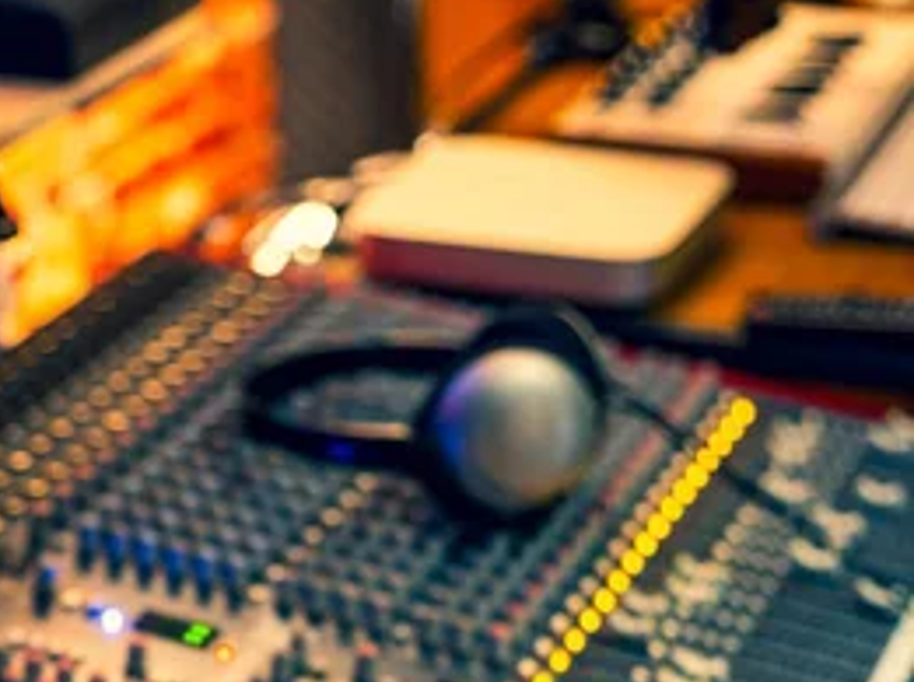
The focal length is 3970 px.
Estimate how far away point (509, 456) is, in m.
1.873
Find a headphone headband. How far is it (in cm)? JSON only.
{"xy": [407, 361], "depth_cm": 200.8}
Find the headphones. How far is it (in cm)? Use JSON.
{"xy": [467, 410], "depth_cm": 187.2}
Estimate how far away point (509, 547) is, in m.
1.881
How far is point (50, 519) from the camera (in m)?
1.868
